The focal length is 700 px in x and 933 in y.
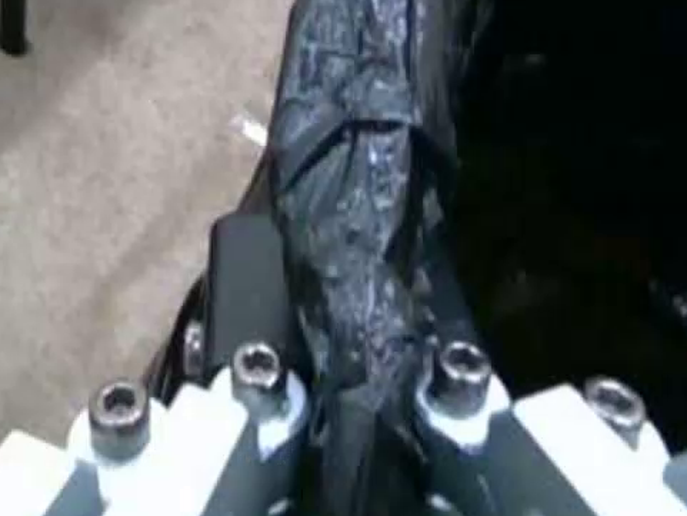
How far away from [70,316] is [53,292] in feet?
0.070

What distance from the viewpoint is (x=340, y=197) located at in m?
0.109

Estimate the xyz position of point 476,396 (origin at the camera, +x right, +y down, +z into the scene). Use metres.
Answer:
(0.017, 0.014, 0.099)

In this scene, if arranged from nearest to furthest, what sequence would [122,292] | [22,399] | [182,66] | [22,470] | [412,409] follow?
[22,470] < [412,409] < [22,399] < [122,292] < [182,66]

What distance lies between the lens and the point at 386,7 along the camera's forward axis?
0.124 meters

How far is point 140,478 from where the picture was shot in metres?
0.080

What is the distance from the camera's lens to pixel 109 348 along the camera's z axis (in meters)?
0.497

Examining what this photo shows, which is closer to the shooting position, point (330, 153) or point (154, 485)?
point (154, 485)

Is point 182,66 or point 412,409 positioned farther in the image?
point 182,66

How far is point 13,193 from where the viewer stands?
532 mm

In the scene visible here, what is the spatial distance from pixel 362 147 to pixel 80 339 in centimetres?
42.9

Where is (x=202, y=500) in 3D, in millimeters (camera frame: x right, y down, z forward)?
(-16, 20, 77)

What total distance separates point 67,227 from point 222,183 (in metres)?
0.144

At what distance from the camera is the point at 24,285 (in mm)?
496

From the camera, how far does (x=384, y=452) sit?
3.77 inches

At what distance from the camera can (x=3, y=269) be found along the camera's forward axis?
49.6 cm

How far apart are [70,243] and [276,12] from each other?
36.4 centimetres

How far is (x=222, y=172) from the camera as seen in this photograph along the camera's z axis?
0.631 meters

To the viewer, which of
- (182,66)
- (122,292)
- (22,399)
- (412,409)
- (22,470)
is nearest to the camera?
(22,470)

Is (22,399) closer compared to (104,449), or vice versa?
(104,449)

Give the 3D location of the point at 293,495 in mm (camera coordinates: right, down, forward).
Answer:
(-7, 25, 100)

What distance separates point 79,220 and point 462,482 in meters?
0.504
